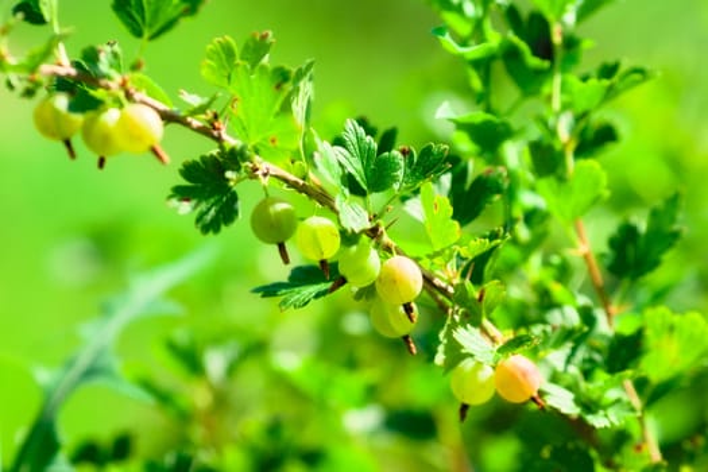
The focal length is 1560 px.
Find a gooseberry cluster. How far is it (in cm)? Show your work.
Location: (351, 263)
Edge pixels: (258, 204), (416, 310)
Size in the image = √((416 − 258)² + (310 − 204)²) = 190 px
Real size ≈ 5.9 cm
Distance = focal length × real size ÷ size in the image = 1560 × 5.9 ÷ 190 = 48.4 cm
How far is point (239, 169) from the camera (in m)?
0.485
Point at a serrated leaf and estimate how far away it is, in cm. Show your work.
Location: (264, 111)
Edge pixels: (244, 62), (281, 161)
Size in the image = √((281 − 244)² + (161 − 62)²) = 106 px
Real size ≈ 3.3 cm
Distance = focal length × real size ÷ size in the image = 1560 × 3.3 ÷ 106 = 48.6 cm
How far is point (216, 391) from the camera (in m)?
0.803
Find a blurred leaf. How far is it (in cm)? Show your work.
Location: (645, 243)
Edge pixels: (612, 273), (680, 205)
Size in the image = √((680 − 612)² + (273 − 205)²) = 96 px
Real size ≈ 3.7 cm
Distance = focal length × real size ÷ size in the image = 1560 × 3.7 ÷ 96 = 60.1 cm
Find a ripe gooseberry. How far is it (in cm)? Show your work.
Location: (274, 223)
Edge pixels: (266, 197), (286, 263)
Size in the image = √((286 − 266)² + (263 − 197)²) = 69 px
Real size ≈ 2.2 cm
Distance = focal length × real size ÷ size in the image = 1560 × 2.2 ÷ 69 = 49.7 cm
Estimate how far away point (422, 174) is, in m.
0.493
